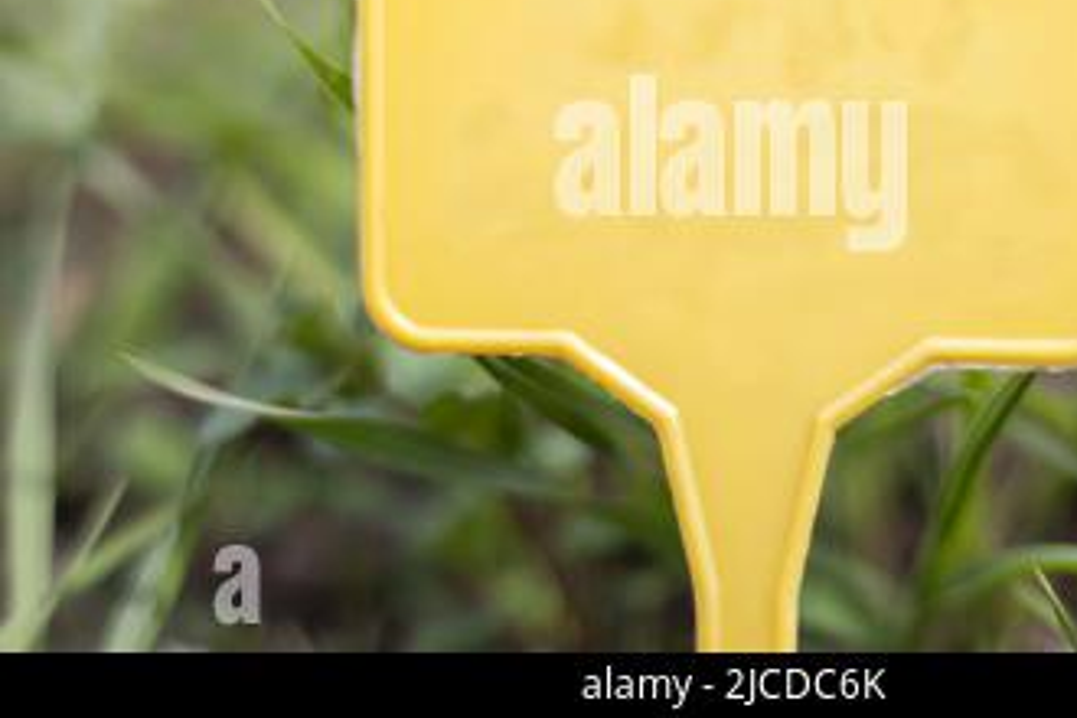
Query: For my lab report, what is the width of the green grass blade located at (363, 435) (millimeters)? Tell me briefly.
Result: About 3 mm across.
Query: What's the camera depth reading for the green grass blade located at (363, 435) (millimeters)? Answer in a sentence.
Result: It's 260 mm away.
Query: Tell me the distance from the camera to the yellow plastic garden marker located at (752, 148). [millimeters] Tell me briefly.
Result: About 237 mm from the camera.
